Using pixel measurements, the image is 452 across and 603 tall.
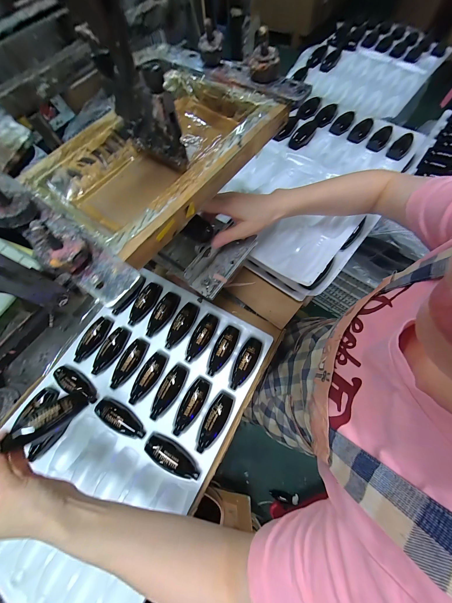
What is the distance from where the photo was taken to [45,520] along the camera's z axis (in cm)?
21.6

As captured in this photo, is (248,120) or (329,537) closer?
(329,537)

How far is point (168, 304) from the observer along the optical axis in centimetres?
46.0

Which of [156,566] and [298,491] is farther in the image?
[298,491]

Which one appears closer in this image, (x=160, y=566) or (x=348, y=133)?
(x=160, y=566)

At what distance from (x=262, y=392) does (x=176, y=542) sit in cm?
35.4

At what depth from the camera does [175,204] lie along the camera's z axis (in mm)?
179

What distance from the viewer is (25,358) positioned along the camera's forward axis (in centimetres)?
47.5

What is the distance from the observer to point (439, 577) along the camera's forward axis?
0.108 m

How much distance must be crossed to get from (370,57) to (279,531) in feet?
4.090

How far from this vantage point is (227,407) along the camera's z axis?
1.297 ft

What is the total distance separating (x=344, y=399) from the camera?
21.8 cm

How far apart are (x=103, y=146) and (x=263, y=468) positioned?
137.4 cm

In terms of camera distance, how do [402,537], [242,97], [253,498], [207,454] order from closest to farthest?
[402,537], [242,97], [207,454], [253,498]

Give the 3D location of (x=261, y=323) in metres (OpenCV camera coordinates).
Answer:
(0.078, 0.048, 0.457)

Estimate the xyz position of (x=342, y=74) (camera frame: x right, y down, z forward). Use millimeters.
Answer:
(383, -745, 684)

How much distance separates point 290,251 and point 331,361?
0.753ft

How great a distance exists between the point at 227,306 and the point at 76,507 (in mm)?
367

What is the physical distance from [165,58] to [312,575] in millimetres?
534

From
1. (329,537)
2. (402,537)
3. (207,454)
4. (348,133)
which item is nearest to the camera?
(402,537)

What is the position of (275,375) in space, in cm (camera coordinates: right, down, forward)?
(12.1, 18.3, 51.4)

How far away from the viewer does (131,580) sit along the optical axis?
21.4 centimetres

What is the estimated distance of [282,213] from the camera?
1.027 feet
